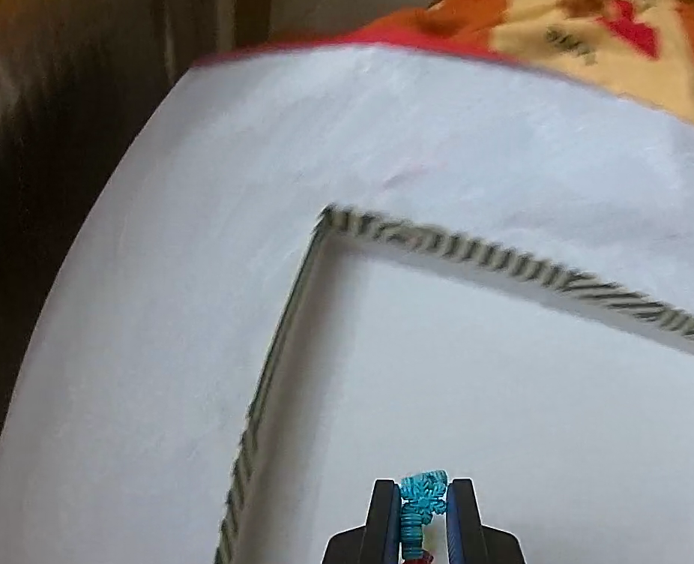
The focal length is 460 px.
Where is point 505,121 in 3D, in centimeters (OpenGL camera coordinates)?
(11.5, 12.8, -32.7)

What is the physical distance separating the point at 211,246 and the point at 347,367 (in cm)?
11.2

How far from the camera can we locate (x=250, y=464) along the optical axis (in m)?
0.18

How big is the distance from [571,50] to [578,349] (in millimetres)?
296

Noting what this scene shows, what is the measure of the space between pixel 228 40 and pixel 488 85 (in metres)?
0.43

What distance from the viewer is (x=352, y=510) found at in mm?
187

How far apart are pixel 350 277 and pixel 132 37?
1.260ft

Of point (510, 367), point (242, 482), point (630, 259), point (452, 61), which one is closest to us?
point (242, 482)

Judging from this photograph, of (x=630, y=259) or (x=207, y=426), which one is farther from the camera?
(x=630, y=259)

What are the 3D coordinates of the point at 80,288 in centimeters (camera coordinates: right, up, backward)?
(-15.9, 0.4, -24.3)

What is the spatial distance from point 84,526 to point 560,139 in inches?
15.68

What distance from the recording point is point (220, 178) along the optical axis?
0.994 ft

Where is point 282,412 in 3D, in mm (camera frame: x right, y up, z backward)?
(-31, -60, -209)

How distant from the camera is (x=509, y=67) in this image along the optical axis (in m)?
0.34

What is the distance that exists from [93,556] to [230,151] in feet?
0.87

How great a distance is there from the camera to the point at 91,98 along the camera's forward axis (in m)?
0.38

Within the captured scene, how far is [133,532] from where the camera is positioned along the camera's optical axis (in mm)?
172

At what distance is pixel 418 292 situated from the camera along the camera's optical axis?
262mm

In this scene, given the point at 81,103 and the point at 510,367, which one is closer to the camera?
the point at 510,367

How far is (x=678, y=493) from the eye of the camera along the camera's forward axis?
0.20 metres

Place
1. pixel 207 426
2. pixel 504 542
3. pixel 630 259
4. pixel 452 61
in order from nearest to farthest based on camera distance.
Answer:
pixel 504 542
pixel 207 426
pixel 630 259
pixel 452 61

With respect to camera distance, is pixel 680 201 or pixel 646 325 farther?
pixel 680 201

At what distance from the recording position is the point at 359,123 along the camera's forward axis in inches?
12.79
